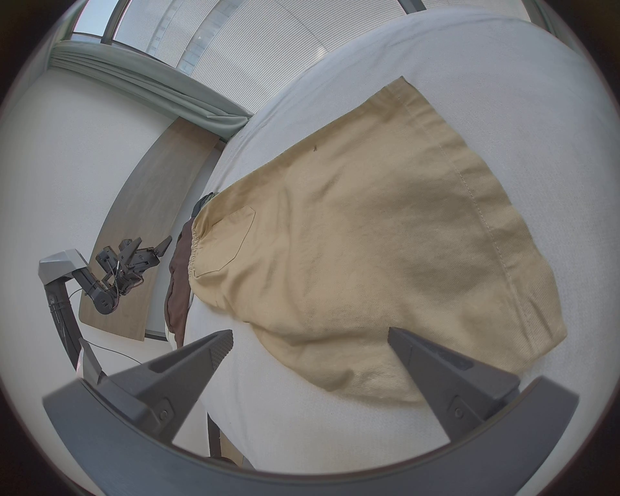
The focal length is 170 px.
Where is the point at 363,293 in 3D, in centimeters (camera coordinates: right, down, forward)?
(3.7, 3.0, 10.8)

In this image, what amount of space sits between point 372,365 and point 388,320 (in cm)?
3.1

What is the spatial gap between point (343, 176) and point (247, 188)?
0.175 metres

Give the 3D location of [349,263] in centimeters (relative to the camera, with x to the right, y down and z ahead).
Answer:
(3.0, 1.1, 12.2)

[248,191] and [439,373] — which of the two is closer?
[439,373]

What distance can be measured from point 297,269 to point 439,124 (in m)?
0.178

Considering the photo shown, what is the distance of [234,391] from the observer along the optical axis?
163 mm

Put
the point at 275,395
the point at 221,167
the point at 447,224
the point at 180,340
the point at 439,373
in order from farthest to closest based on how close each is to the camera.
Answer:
1. the point at 221,167
2. the point at 180,340
3. the point at 275,395
4. the point at 447,224
5. the point at 439,373

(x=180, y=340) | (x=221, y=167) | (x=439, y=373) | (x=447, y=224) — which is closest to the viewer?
(x=439, y=373)

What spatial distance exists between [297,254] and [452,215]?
0.118 metres

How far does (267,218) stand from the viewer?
0.221 meters

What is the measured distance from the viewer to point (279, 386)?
12.6 centimetres

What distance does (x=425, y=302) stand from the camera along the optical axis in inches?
3.21

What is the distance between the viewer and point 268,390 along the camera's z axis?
13.2 centimetres

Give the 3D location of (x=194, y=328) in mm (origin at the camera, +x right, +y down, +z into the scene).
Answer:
(-264, 185, 318)

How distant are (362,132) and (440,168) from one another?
92 mm

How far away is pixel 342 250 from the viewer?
0.128 meters

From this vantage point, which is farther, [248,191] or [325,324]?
[248,191]

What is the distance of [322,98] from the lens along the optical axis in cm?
27.7

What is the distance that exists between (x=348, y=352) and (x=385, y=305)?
41 millimetres

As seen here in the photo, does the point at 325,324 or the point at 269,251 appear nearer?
the point at 325,324

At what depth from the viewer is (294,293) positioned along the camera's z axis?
0.128 meters

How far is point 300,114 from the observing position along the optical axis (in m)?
0.314
